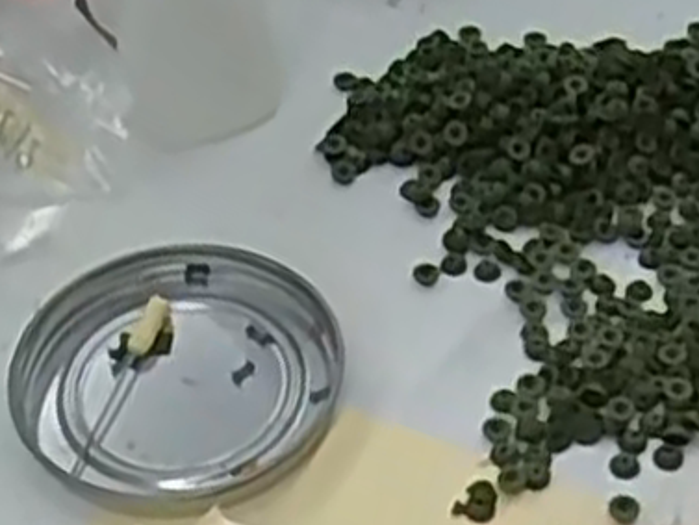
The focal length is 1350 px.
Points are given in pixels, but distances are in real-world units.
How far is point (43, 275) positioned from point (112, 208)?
0.100ft

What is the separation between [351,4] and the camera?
0.453 meters

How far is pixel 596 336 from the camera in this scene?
345mm

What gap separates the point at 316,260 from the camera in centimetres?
37.0

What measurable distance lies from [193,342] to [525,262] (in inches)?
3.59

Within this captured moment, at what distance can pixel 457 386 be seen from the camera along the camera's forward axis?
1.112ft

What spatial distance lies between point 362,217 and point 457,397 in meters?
0.069

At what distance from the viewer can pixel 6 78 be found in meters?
0.410

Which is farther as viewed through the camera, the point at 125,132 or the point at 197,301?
the point at 125,132

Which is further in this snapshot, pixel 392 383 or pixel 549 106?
pixel 549 106

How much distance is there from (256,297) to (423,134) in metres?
0.074

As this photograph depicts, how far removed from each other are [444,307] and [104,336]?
0.088 metres

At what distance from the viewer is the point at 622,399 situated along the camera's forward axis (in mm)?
328

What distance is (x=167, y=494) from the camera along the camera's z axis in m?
0.317

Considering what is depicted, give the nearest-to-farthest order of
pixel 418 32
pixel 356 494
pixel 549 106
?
pixel 356 494 → pixel 549 106 → pixel 418 32

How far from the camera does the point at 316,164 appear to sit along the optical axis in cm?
39.6

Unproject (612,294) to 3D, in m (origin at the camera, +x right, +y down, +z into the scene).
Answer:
(0.070, 0.008, 0.355)

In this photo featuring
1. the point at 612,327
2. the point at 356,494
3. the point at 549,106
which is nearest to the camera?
the point at 356,494

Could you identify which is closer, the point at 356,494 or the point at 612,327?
the point at 356,494

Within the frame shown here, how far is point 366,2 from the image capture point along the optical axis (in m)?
0.453

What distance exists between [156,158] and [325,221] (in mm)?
55

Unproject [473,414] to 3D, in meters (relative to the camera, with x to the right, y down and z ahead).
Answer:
(0.031, 0.038, 0.331)

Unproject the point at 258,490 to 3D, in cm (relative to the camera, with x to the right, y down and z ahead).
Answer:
(-2.1, 5.3, 31.6)
